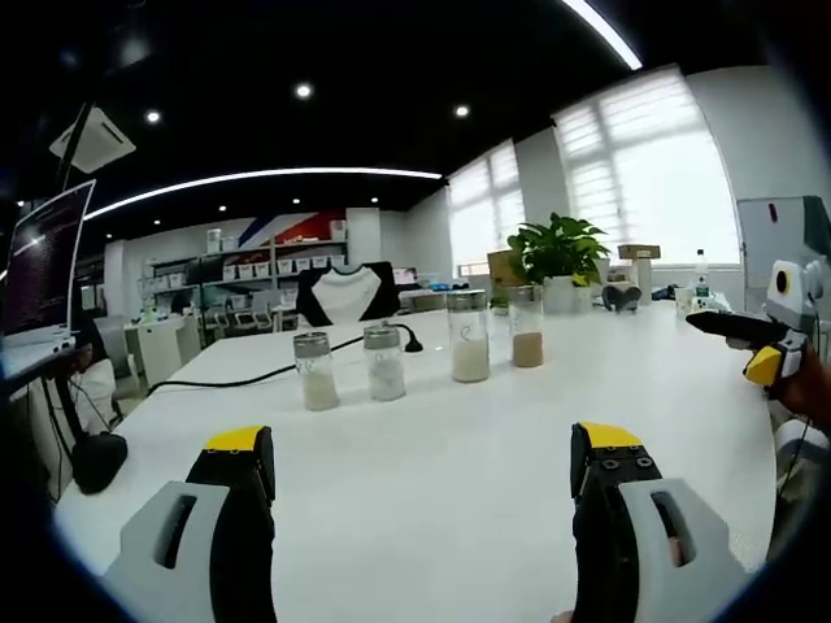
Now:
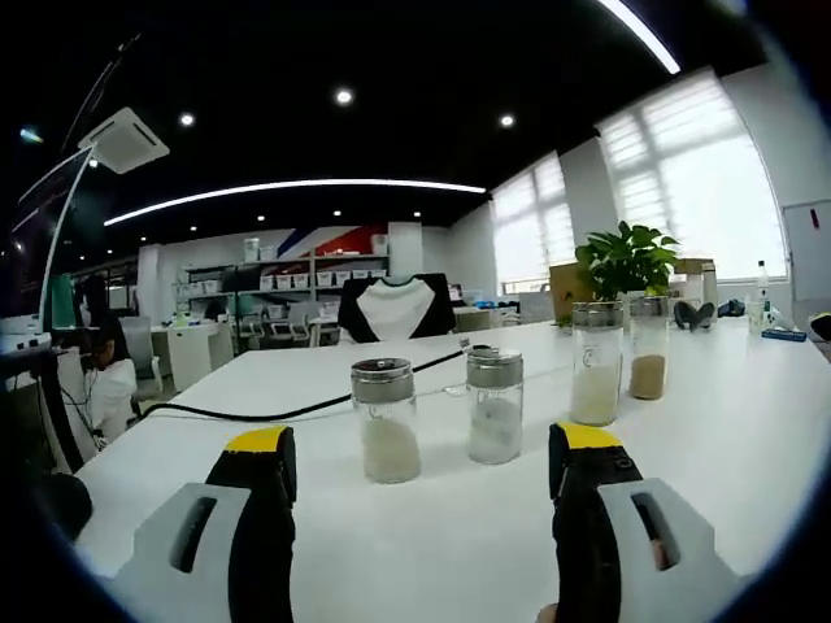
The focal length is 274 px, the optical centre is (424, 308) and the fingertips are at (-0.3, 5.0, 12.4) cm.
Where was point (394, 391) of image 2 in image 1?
[318, 350]
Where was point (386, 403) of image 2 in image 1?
[313, 357]
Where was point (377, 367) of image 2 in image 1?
[308, 336]
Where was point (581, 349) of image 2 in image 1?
[459, 326]
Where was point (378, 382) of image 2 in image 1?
[308, 345]
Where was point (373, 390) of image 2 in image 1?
[305, 350]
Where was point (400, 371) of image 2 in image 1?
[321, 338]
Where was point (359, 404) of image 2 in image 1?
[297, 360]
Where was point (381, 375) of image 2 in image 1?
[310, 341]
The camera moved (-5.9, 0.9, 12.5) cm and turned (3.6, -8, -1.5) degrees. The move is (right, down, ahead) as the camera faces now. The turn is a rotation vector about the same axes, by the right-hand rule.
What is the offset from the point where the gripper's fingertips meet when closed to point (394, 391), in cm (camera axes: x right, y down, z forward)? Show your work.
Match in image 1: (318, 350)
Lens distortion: too large to triangulate
Depth by eye ≈ 16.9 cm
Right of the camera ≈ -1.9 cm
Down from the camera ≈ 5.3 cm
Offset = (right, down, depth) − fingertips = (-1.9, 5.3, 16.9) − (-0.3, 5.0, 12.4) = (-1.6, 0.3, 4.5) cm
Between the fingers? no
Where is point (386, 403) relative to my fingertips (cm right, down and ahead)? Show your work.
Match in image 1: (313, 357)
Lens distortion: too large to triangulate
Depth by eye ≈ 16.7 cm
Right of the camera ≈ -2.4 cm
Down from the camera ≈ 6.0 cm
Offset = (right, down, depth) − fingertips = (-2.4, 6.0, 16.7) − (-0.3, 5.0, 12.4) = (-2.1, 1.0, 4.3) cm
Between the fingers? no
